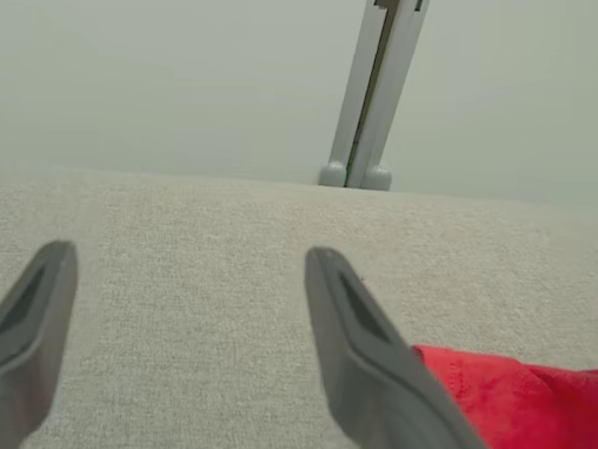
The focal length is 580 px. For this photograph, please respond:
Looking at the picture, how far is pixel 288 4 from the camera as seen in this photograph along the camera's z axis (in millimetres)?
778

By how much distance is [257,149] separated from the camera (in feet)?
2.853

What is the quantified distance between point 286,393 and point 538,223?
0.327 m

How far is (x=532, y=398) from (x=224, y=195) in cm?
25.0

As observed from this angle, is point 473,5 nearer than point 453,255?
No

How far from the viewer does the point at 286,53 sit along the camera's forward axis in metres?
0.810

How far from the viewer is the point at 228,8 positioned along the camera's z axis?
2.496ft

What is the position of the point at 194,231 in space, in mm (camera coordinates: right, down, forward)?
(-69, 5, 383)

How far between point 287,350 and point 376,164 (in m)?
0.655

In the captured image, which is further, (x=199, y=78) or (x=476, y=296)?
(x=199, y=78)

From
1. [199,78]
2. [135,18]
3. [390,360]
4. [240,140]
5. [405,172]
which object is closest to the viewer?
[390,360]

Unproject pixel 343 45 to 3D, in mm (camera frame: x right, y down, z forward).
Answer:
(58, -247, 824)

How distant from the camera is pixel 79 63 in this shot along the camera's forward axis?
2.443 feet

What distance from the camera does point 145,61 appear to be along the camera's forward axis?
2.513 feet

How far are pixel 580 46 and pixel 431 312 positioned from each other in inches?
27.10

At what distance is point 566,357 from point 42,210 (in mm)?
329

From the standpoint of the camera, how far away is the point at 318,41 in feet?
2.668

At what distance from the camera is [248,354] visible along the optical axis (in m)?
0.290

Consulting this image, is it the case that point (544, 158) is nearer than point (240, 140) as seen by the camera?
No

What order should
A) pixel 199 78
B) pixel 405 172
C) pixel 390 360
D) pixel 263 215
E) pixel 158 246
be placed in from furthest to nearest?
pixel 405 172 > pixel 199 78 > pixel 263 215 > pixel 158 246 > pixel 390 360

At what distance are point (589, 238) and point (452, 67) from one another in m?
0.434

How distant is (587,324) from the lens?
1.255ft

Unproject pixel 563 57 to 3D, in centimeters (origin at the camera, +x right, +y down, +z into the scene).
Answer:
(36.3, -23.5, 89.6)
